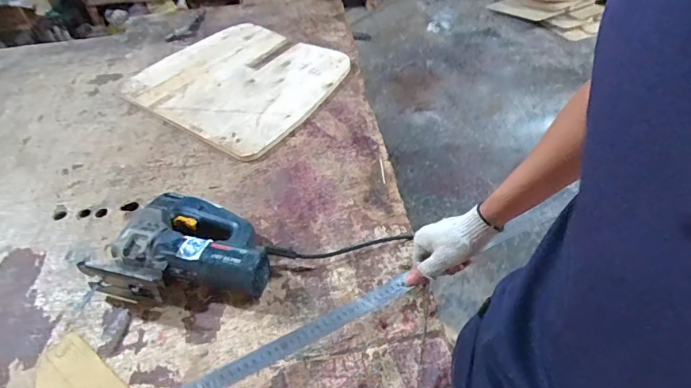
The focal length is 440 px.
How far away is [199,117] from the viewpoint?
0.932 meters

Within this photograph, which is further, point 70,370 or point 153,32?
point 153,32

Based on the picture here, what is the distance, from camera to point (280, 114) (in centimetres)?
92.3

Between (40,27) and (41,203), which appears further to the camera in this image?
(40,27)

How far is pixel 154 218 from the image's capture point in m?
0.689

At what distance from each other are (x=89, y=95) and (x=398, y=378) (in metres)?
0.970

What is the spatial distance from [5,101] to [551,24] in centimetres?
225.0

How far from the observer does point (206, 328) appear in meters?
0.630

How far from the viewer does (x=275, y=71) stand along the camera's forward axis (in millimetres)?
1039

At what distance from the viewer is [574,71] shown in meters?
1.965

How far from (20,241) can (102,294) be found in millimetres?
225

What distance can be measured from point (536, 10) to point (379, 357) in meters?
2.199

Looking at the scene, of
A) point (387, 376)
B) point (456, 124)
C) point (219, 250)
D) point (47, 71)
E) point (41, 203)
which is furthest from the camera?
point (456, 124)

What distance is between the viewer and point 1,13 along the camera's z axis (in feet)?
7.028

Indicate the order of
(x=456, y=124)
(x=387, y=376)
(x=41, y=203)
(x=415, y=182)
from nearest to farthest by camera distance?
(x=387, y=376)
(x=41, y=203)
(x=415, y=182)
(x=456, y=124)

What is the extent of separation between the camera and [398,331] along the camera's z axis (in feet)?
2.001

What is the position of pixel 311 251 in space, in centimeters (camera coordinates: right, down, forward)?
(-5.4, 9.2, 70.9)

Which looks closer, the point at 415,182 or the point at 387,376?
the point at 387,376

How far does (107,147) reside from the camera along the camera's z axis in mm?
921

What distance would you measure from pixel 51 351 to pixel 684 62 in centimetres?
74.9

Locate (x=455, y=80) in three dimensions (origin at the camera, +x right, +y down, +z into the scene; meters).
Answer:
(0.526, -0.545, 2.118)

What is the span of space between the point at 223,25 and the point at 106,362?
36.13 inches

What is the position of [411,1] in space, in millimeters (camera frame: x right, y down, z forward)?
(364, -1063, 2436)
